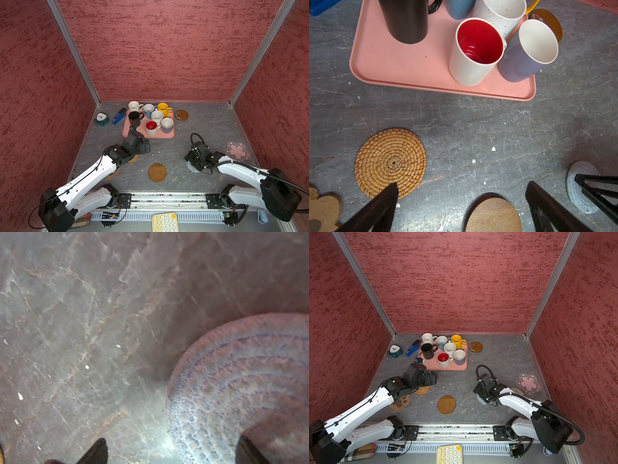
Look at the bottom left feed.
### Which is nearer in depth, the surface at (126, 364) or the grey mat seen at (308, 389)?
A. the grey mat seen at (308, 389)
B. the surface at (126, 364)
A

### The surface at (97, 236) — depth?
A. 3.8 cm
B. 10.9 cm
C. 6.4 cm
B

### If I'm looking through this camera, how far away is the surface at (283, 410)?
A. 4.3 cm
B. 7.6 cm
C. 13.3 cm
B

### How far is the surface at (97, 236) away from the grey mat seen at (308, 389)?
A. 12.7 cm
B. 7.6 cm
A

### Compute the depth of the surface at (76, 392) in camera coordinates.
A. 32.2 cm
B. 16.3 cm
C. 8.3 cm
B

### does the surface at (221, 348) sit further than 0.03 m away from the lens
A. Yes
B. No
A

